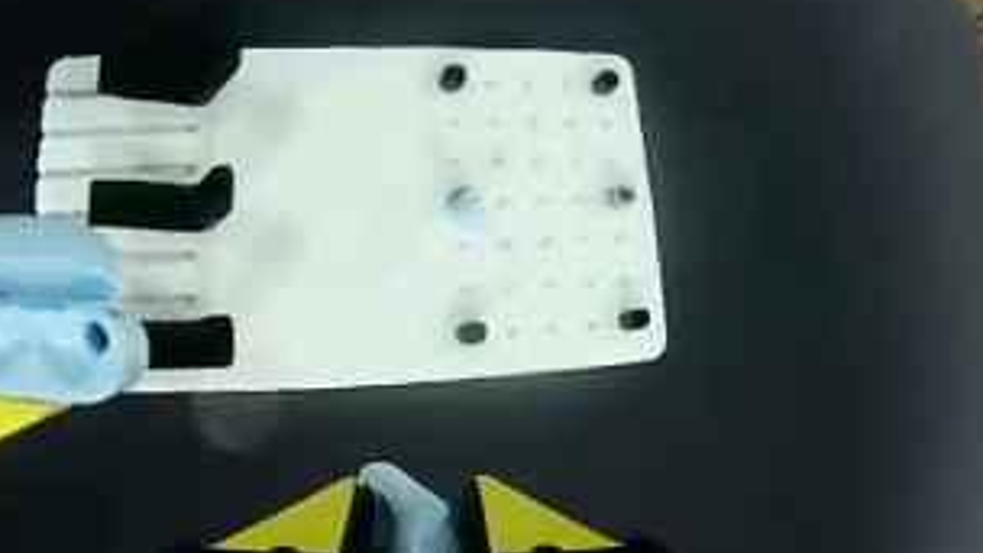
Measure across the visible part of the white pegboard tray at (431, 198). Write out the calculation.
Physical size ≈ 15.6 cm
Edges: (342, 49), (355, 385)
Size in the image = sqrt((355 - 342)^2 + (385 - 49)^2) = 336 px
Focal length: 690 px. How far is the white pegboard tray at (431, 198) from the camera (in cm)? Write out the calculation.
Depth = focal length * physical size / size in the image = 690 * 15.6 / 336 = 32.0 cm
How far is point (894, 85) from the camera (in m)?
0.39
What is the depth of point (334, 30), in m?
0.32
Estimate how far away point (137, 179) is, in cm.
28.6
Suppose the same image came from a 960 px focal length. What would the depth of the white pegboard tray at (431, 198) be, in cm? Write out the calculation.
Depth = focal length * physical size / size in the image = 960 * 15.6 / 336 = 44.6 cm
